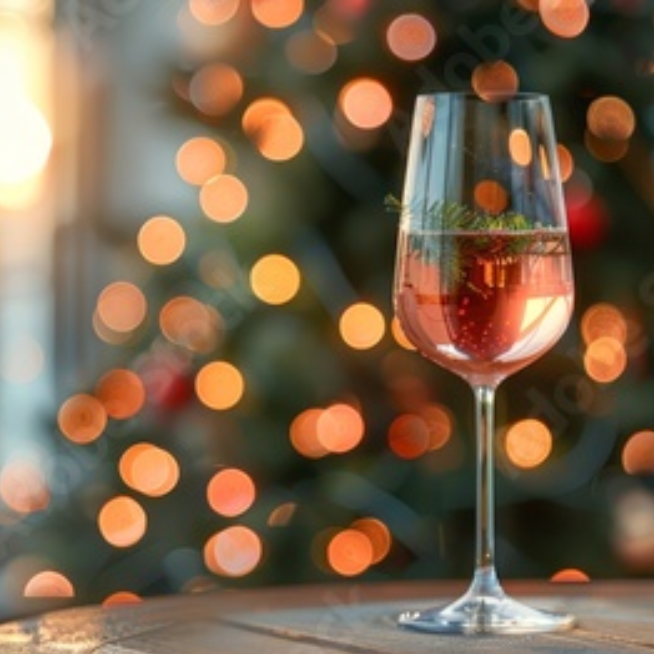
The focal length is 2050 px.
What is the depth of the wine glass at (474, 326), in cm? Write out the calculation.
Edge pixels: (484, 98), (484, 633)
True span ≈ 29.8 cm
Span in pixels = 633 − 98 = 535 px
Depth = focal length × true span ÷ span in pixels = 2050 × 29.8 ÷ 535 = 114.2 cm
